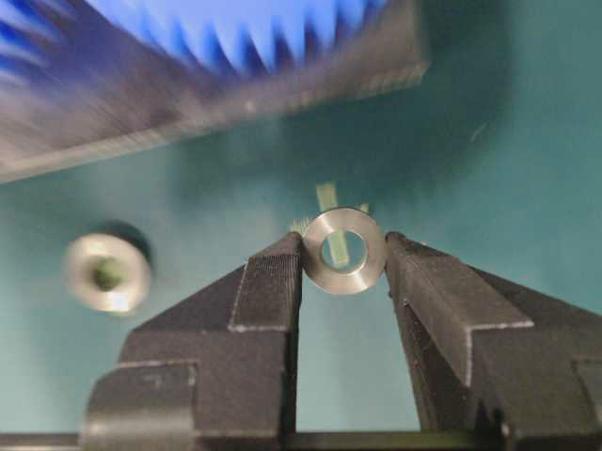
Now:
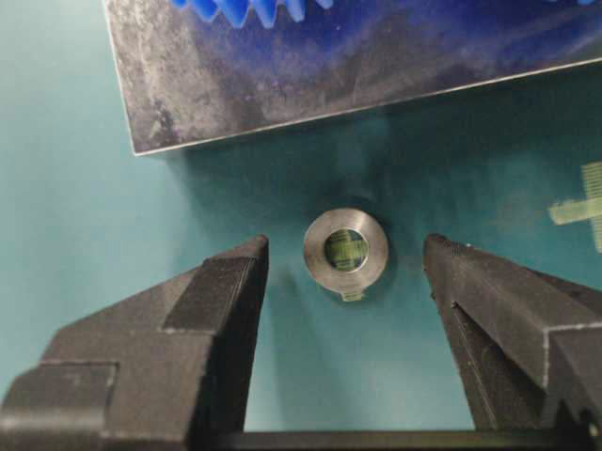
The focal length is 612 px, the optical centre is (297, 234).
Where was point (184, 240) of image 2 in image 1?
out of view
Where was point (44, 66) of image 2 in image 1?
out of view
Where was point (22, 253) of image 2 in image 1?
out of view
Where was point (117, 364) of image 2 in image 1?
on the gripper
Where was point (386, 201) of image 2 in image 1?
[156, 243]
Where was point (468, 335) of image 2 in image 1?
on the gripper
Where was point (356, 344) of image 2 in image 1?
hidden
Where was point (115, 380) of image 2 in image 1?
on the gripper
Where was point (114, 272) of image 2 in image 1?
out of view
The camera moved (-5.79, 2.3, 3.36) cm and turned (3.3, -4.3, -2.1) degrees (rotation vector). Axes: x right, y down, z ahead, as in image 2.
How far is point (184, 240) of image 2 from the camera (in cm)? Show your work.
Same point in image 1: out of view, so can't triangulate
Depth ≈ 18.0 cm
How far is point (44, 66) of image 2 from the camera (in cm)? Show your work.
Same point in image 1: out of view, so can't triangulate
Depth ≈ 17.5 cm
